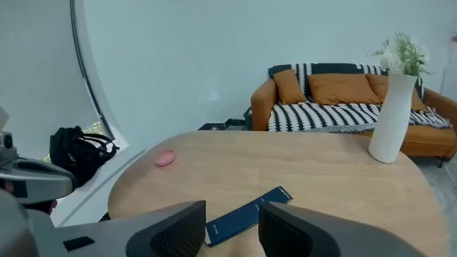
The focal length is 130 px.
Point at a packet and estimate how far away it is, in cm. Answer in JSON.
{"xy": [273, 198], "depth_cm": 24.4}
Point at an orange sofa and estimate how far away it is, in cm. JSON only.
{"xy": [342, 104], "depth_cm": 72.0}
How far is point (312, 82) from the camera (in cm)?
92.8
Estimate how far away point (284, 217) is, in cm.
6.9
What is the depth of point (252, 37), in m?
1.067
